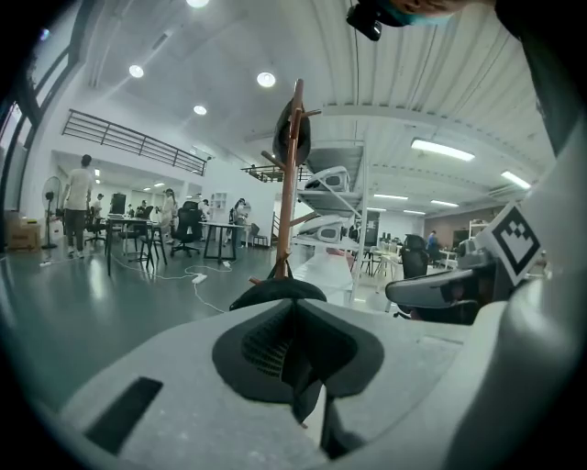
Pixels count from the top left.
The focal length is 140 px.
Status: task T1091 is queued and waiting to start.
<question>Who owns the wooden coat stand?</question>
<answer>The photo doesn't show who owns the coat stand, so I can't tell.</answer>
<question>Pixel (399,258) — depth? Report lengths in centimetres.</question>
<answer>183 cm</answer>
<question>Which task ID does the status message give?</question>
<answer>The status message gives task ID T1091.</answer>
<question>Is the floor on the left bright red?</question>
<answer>No, it's greyish green.</answer>
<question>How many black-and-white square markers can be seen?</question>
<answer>There is one black-and-white square marker.</answer>
